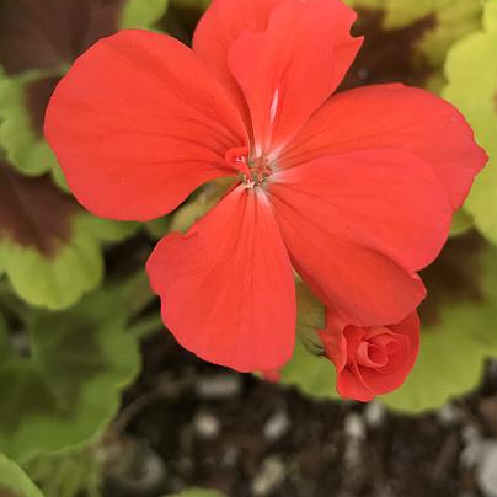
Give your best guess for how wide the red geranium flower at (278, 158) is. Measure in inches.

1.7 inches

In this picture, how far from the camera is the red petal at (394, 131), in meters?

0.164 meters

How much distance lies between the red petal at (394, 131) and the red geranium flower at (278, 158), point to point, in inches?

0.5 inches

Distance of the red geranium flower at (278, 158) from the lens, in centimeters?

16.6 centimeters

